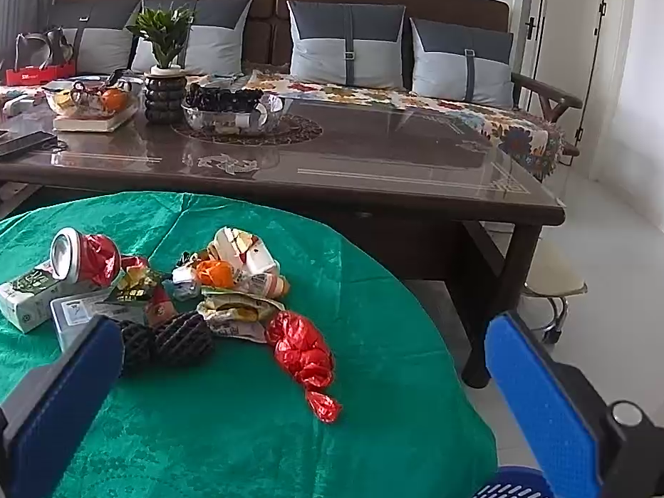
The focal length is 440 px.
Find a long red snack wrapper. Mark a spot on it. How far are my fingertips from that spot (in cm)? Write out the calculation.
Where the fingertips would meet: pixel (305, 323), depth: about 12.9 cm
Long red snack wrapper: pixel (296, 340), depth: about 38.8 cm
Ahead = object depth - fingertip depth = 38.8 - 12.9 = 25.9 cm
Right of the fingertips: about -0.6 cm
Down from the fingertips: about 9.0 cm
Total distance = sqrt(ahead^2 + right^2 + down^2) = sqrt(25.9^2 + (-0.6)^2 + 9.0^2) = 27.4 cm
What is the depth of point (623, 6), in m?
2.12
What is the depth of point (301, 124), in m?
1.10
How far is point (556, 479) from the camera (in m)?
0.07
